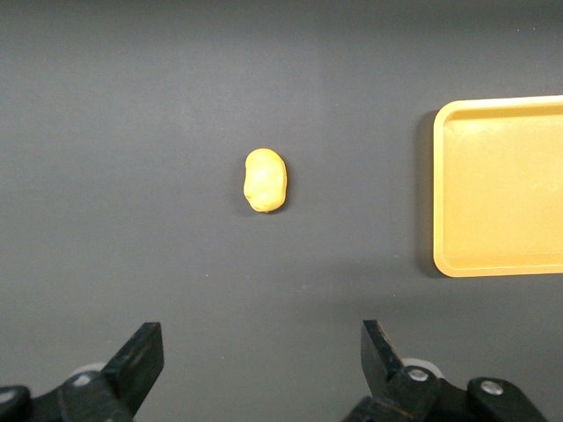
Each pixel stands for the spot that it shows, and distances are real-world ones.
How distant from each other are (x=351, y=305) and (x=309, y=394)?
171mm

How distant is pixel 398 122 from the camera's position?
20.52 inches

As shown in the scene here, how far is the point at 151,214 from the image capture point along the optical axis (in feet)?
1.791

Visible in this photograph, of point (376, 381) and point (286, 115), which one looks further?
point (286, 115)

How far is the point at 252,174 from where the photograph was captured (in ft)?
1.635

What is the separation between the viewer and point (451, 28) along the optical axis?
504 millimetres

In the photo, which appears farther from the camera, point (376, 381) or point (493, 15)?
point (493, 15)

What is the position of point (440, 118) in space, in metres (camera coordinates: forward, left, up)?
(0.491, -0.226, 0.140)

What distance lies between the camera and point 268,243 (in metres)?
0.547

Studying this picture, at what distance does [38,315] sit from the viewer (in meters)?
0.569

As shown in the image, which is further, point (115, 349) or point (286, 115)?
point (115, 349)

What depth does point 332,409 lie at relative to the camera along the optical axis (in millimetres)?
575

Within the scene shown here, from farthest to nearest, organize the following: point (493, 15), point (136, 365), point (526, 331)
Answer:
point (526, 331)
point (493, 15)
point (136, 365)

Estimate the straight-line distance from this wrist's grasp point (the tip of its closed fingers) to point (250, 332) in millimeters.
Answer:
424

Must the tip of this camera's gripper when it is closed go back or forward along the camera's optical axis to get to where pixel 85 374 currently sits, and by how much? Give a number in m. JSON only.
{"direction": "back", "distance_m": 0.058}

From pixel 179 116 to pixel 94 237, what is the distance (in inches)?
9.49

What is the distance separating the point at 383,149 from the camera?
1.727 feet

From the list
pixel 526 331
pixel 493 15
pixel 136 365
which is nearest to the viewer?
pixel 136 365

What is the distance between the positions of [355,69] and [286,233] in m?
0.274

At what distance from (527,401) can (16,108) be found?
0.692 m

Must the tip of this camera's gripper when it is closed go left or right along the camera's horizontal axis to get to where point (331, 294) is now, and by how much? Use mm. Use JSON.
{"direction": "right", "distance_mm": 87}

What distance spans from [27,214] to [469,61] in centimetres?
73.6

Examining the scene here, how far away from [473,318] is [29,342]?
0.745 metres

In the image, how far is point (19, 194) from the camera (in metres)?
0.547

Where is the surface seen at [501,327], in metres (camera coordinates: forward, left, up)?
(0.553, -0.356, -0.185)

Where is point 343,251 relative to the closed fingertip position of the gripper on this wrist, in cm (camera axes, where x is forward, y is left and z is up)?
(38.1, -10.5, 0.3)

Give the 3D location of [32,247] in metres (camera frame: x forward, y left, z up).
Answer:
(0.556, 0.414, -0.054)
